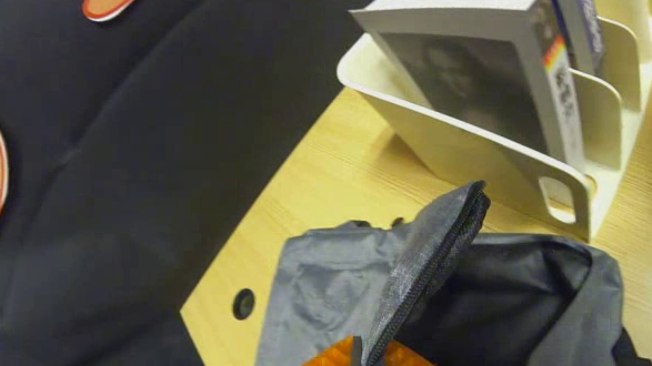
Query: Estimate how far from the lens the spot at pixel x=605, y=309 is.
(A) 195 mm
(B) 454 mm
(C) 691 mm
(D) 298 mm
Result: A
Query: How far away does the spot at pixel x=219, y=254 sit from the point where this was shot?
(A) 1214 mm
(B) 630 mm
Result: B
Query: does the camera sit more than 1000 mm from the spot at pixel x=407, y=195
(A) Yes
(B) No
Result: B
Query: How far does the spot at pixel x=424, y=327 lie from the point of view of this shot?
(A) 644 mm
(B) 305 mm
Result: B
Query: Which lies at the greater depth: the spot at pixel x=299, y=351 or the spot at pixel x=266, y=93?
(A) the spot at pixel x=266, y=93
(B) the spot at pixel x=299, y=351
Result: A
Query: camera to the spot at pixel x=180, y=288 distance pls
(A) 603 mm
(B) 324 mm
(C) 174 mm
(D) 94 mm
Result: A
Query: What's the as-the-crow-flies distance from the spot at pixel x=407, y=195 to the spot at pixel x=219, y=254?
(A) 649 mm
(B) 379 mm
Result: B
